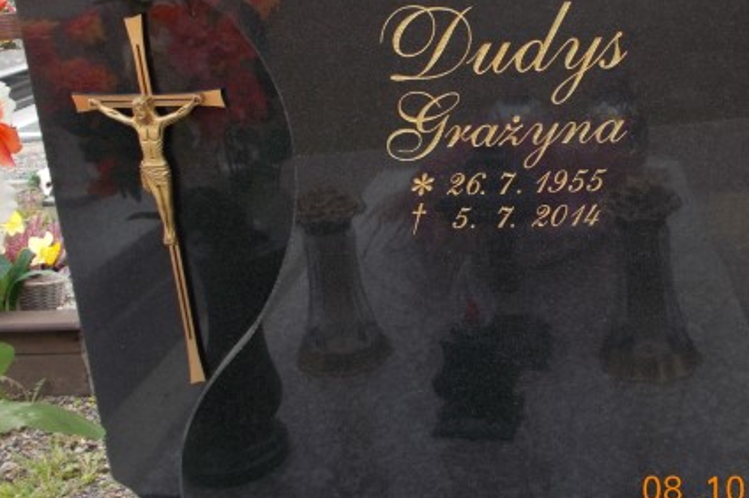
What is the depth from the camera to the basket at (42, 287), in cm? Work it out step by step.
Opposite edges: (19, 290), (68, 290)
Real size across the view ≈ 14.0 cm
Size in pixels = 68 - 19 = 49 px
Focal length ≈ 850 px
Depth = focal length * real size / size in pixels = 850 * 14.0 / 49 = 242.9 cm
